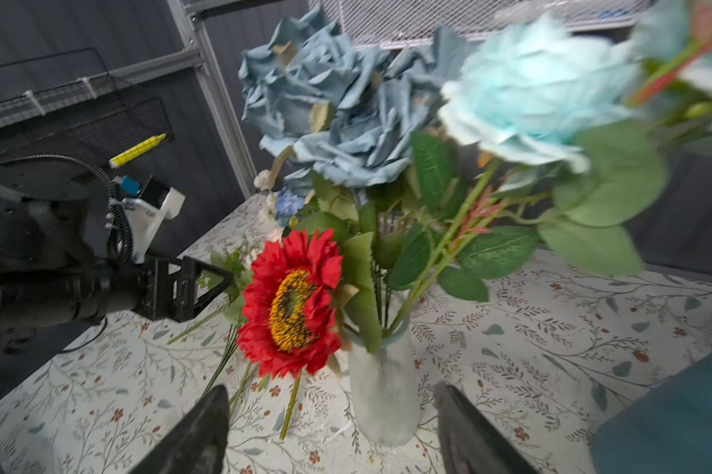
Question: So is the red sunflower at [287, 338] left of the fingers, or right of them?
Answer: Left

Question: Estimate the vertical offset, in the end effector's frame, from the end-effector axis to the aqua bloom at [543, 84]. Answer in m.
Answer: Up by 0.090 meters

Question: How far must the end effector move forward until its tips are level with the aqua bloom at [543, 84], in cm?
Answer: 5.5 centimeters

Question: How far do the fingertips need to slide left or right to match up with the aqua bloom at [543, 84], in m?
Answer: Right by 0.075 meters

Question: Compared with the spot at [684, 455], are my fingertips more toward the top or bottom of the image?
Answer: Top

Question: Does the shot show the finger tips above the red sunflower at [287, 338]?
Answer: No

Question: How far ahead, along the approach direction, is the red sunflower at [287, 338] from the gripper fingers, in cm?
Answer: 7.3 centimeters

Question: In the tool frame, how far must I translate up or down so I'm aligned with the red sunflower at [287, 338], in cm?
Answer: Down by 4.4 centimeters

